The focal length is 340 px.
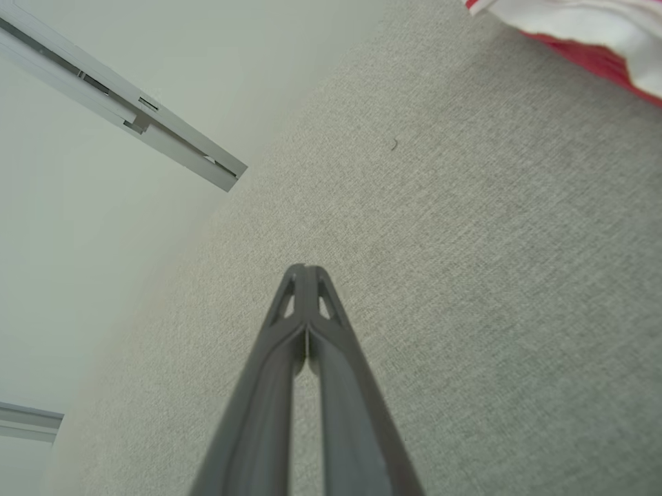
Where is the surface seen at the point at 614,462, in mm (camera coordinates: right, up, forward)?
(82, -62, 103)

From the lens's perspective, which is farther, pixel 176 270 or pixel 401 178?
pixel 176 270

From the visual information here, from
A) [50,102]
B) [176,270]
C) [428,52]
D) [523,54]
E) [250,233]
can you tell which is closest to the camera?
[523,54]

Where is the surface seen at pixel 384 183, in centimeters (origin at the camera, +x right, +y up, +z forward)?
(3.2, 3.9, 21.1)

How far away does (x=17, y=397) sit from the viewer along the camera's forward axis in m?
0.875

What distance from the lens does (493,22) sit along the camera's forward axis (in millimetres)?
211

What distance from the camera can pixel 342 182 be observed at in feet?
0.788

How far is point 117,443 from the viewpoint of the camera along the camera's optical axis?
315 millimetres

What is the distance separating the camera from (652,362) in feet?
0.349

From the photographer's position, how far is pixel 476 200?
166 mm

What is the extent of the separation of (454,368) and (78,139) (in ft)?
2.370

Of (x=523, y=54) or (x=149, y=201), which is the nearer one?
(x=523, y=54)

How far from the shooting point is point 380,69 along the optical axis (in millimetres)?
277

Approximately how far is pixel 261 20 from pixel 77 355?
0.952m

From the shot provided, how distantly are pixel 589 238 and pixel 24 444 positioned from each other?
4.572ft

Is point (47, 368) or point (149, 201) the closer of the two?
point (149, 201)

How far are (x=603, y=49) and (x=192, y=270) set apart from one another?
36.6cm

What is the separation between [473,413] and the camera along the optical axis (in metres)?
0.131

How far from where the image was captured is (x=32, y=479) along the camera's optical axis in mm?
903

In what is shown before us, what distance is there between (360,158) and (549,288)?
0.474 feet

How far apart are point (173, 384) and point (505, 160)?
0.964 ft

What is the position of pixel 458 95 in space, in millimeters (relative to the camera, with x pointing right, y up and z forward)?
(73, 88, 203)

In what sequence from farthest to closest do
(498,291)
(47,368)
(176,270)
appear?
1. (47,368)
2. (176,270)
3. (498,291)
